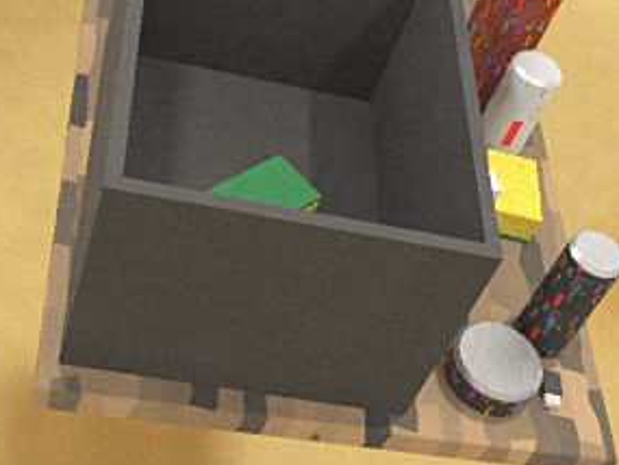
Measured from the camera, the sponge at (515, 196) sits behind the surface at (100, 359) by 23 cm.
By my estimate, the can at (570, 292) is 111 cm from the camera.
From the viewpoint of this photo, the surface at (513, 111) is 127 cm away.
Looking through the camera, the surface at (333, 390) is about 107 cm away.
The camera is separated from the surface at (520, 44) by 128 cm.
The camera is separated from the surface at (153, 127) by 123 cm.
Looking at the surface at (248, 190) and the surface at (261, 446), what sits nearer the lens is the surface at (248, 190).
